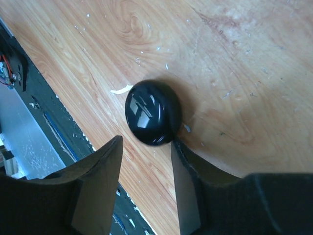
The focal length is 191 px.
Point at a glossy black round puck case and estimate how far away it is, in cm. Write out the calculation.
Position in the image: (153, 112)
Endpoints: (146, 79), (159, 145)
Span in the image = sqrt((159 - 146)**2 + (145 - 79)**2) = 67 px
Real span ~ 4.7 cm
Distance = focal length * real span / span in the image = 191 * 4.7 / 67 = 13.4 cm
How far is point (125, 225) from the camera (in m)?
0.262
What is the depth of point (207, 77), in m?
0.117
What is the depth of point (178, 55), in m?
0.125
